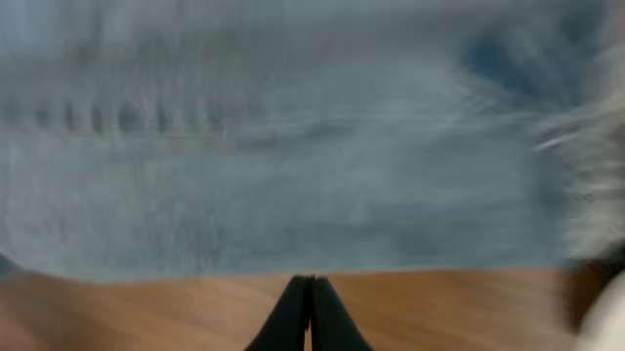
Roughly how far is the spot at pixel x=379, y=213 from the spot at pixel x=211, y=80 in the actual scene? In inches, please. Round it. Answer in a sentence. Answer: The spot at pixel x=379, y=213 and the spot at pixel x=211, y=80 are 4 inches apart.
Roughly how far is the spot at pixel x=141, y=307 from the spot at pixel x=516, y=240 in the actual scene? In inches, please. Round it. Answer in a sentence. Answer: The spot at pixel x=141, y=307 and the spot at pixel x=516, y=240 are 9 inches apart.
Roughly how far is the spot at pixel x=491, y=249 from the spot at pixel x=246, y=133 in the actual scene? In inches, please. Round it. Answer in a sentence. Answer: The spot at pixel x=491, y=249 and the spot at pixel x=246, y=133 are 4 inches apart.
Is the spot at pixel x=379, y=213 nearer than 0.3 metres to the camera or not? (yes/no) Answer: yes
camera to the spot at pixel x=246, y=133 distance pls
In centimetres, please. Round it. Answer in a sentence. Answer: Seen from the camera, the spot at pixel x=246, y=133 lies at a depth of 15 centimetres.
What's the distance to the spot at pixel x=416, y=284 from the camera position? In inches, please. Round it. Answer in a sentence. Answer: The range from the camera to the spot at pixel x=416, y=284 is 6 inches.
